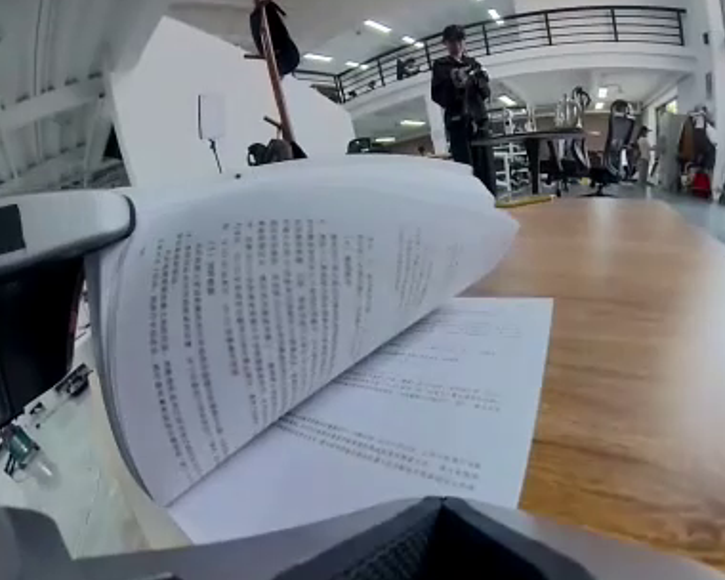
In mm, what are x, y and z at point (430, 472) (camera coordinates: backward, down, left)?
(-118, 87, -29)

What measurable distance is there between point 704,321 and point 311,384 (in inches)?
11.73

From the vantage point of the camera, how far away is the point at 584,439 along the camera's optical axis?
94 mm

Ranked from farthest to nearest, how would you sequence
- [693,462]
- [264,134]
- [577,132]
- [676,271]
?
[264,134] > [577,132] > [676,271] > [693,462]

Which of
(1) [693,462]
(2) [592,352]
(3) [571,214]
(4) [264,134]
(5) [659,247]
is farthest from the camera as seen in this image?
(4) [264,134]

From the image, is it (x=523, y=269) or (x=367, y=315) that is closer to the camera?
(x=367, y=315)

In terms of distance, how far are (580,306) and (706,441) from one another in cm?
14.9

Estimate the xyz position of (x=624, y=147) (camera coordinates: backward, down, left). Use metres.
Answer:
(-1.973, -1.520, -2.294)

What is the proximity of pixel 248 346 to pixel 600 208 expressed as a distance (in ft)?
2.347

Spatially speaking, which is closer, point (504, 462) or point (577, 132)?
point (504, 462)

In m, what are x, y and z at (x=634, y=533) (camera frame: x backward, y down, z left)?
(-0.049, 0.085, -0.094)

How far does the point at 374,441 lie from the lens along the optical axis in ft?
0.461

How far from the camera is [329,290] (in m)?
0.160

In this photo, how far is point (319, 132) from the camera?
4.443m

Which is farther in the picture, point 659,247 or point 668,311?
point 659,247

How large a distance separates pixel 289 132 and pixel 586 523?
3.931 ft

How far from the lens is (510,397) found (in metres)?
0.136

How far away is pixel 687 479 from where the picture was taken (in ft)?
0.171

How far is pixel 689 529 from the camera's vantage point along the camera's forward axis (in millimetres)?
37

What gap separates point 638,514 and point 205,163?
382.8cm

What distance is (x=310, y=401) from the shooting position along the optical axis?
0.186 metres

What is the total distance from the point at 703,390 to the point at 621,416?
6.1 centimetres

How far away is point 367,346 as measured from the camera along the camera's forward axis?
0.190m
